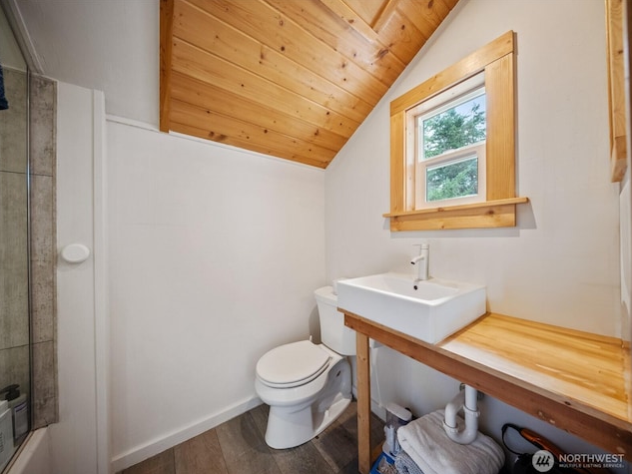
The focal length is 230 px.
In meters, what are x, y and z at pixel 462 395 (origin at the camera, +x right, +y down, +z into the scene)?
(0.65, 0.70, 1.00)

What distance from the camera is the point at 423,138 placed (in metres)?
1.36

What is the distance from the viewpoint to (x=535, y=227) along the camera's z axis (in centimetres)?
89

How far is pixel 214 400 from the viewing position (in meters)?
1.43

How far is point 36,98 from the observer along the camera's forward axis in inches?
37.6

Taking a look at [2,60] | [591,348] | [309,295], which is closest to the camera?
[591,348]

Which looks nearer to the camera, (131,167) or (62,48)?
(62,48)

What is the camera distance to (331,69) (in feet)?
4.04

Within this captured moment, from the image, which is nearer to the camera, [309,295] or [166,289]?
[166,289]

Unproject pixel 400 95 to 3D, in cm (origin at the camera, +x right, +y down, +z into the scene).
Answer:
(51, -85, 135)

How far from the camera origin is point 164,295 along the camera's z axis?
4.22 ft

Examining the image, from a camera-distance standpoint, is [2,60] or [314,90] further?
[314,90]

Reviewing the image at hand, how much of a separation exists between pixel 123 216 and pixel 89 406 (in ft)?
2.96

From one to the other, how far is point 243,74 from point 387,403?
1.98 m

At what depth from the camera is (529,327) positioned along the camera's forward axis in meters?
0.85

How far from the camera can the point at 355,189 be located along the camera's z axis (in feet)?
5.40

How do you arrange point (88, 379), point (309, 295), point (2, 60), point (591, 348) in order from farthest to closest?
point (309, 295) → point (88, 379) → point (2, 60) → point (591, 348)

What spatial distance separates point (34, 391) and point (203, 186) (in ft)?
3.85

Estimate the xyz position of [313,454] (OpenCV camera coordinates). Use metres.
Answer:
(-0.02, 1.18, 1.22)

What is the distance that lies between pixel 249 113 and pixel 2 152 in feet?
3.32

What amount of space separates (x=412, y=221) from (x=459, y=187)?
285 millimetres

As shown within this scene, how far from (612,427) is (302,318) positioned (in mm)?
1539

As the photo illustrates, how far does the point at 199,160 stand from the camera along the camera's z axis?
139 cm
